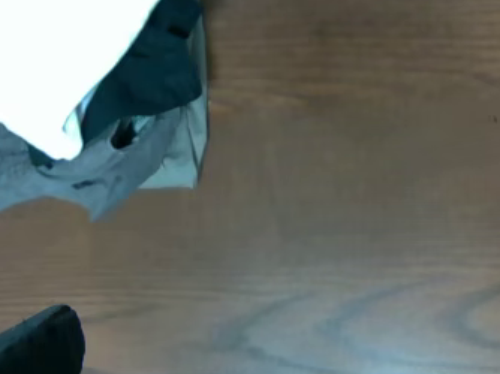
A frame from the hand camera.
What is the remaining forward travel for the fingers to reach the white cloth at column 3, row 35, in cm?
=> 29.5
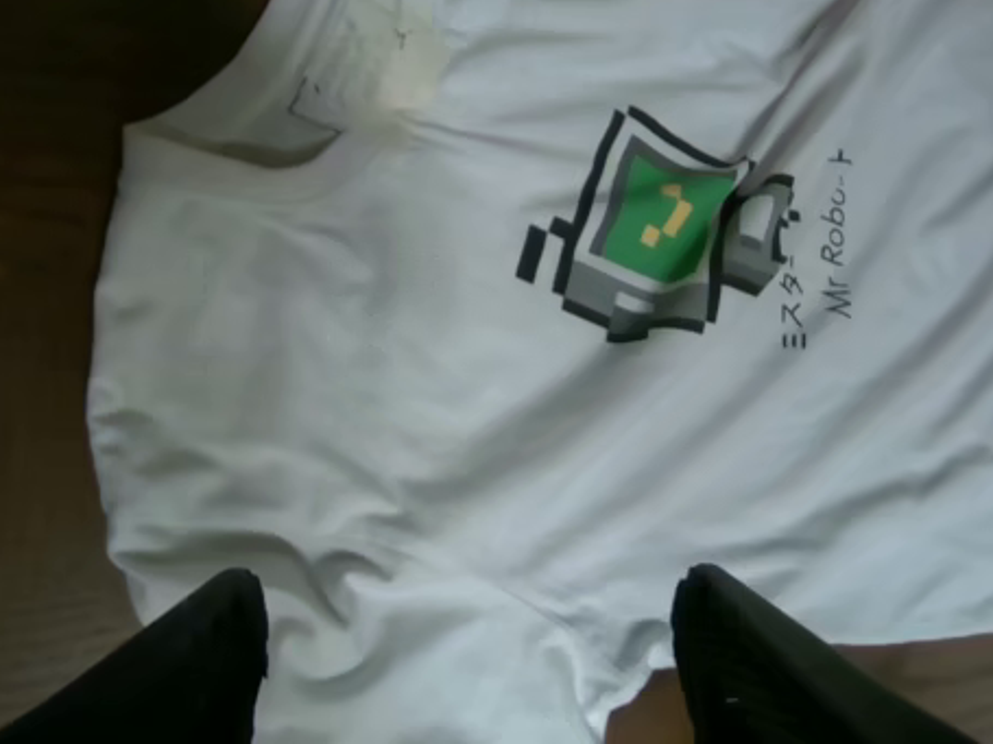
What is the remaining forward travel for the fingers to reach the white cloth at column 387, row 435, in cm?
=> 17.3
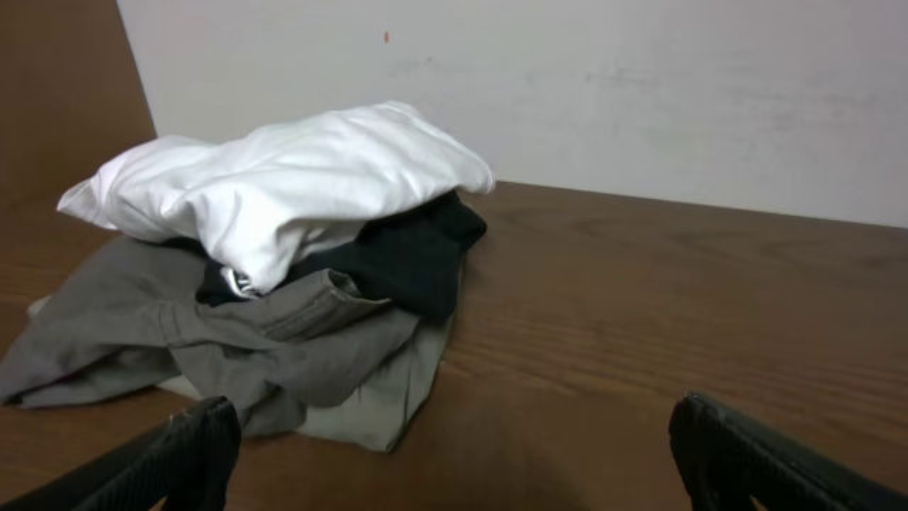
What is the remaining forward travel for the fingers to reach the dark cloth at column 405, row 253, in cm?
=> 19.4
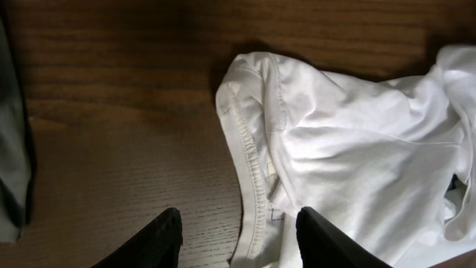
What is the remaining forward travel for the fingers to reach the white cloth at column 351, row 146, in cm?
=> 12.1
